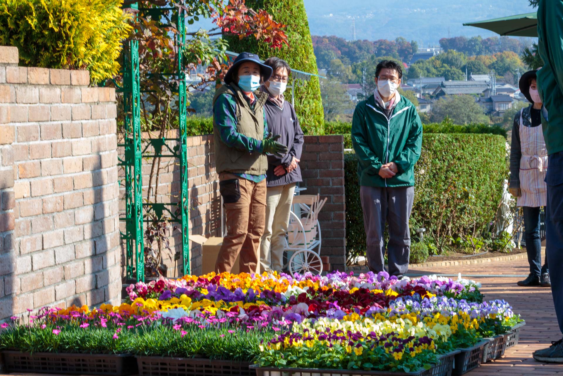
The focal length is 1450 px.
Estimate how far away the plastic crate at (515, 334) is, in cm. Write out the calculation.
Endpoints: (524, 321), (506, 348)
Actual size ~ 21.4 cm
Size in pixels = sqrt((524 - 506)**2 + (348 - 321)**2) = 32 px
Depth = focal length * actual size / size in pixels = 1450 * 21.4 / 32 = 969.7 cm
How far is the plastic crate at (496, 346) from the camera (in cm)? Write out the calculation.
Endpoints: (506, 335), (482, 362)
Actual size ~ 21.6 cm
Size in pixels = sqrt((506 - 482)**2 + (362 - 335)**2) = 36 px
Depth = focal length * actual size / size in pixels = 1450 * 21.6 / 36 = 870.0 cm
